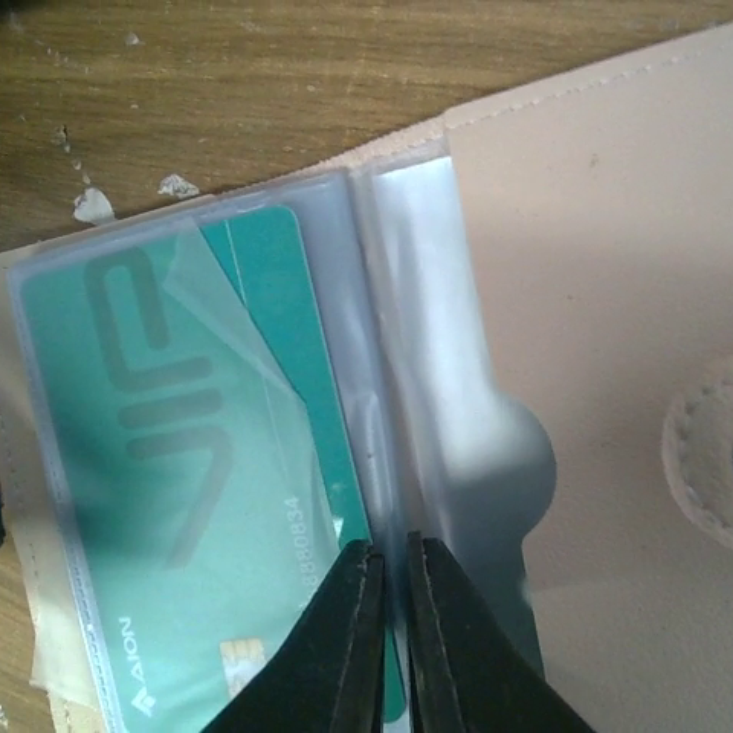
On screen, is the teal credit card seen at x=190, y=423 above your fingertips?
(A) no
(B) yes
B
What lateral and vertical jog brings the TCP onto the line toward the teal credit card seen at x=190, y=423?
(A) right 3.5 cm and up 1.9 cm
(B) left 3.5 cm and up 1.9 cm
B
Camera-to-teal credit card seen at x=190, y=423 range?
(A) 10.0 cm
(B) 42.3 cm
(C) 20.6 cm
A
